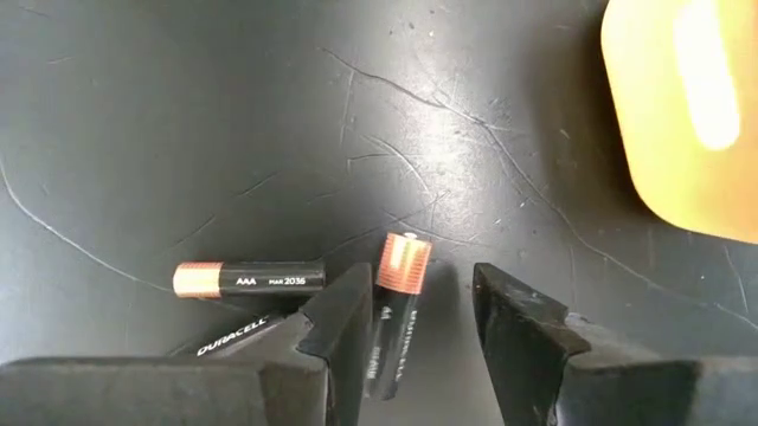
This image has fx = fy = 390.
Input: What move in the gripper's own frame would carry the fingertips to the copper-topped battery at (406, 253)?
Output: left 0.1 inches / up 0.2 inches / forward 0.3 inches
